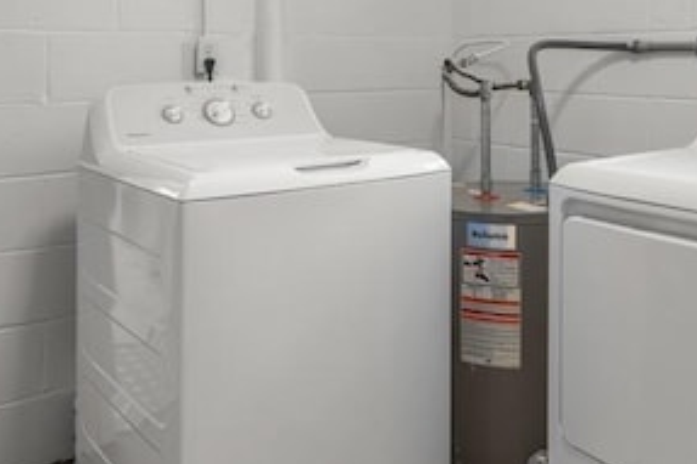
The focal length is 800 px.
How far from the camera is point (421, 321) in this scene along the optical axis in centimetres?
189

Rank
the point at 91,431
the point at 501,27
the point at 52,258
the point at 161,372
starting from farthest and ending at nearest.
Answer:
the point at 501,27 > the point at 52,258 > the point at 91,431 > the point at 161,372

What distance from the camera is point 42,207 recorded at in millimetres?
2214

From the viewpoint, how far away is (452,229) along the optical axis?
7.29 ft

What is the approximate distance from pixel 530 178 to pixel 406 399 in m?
1.08

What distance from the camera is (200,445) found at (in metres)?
1.54

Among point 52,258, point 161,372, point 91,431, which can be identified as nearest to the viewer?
point 161,372

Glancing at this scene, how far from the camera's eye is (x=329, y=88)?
283 centimetres

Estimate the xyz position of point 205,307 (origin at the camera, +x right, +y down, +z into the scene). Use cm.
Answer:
(-28, 14, 151)

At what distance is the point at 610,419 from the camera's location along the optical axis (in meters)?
1.68

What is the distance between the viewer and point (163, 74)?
2.40m

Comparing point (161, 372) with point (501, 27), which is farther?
point (501, 27)

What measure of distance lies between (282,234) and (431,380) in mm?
574

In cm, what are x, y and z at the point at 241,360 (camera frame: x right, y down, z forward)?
(-21, 25, 158)

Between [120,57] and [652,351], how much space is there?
162 cm

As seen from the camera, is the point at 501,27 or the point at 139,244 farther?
the point at 501,27

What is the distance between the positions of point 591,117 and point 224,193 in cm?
158

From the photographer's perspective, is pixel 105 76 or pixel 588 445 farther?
pixel 105 76

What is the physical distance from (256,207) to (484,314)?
0.88m

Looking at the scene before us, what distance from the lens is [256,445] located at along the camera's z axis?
1.62 meters

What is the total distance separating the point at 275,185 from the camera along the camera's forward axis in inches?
62.4

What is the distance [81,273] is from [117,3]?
2.77ft

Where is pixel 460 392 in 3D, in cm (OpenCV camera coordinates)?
(30, 43, 228)
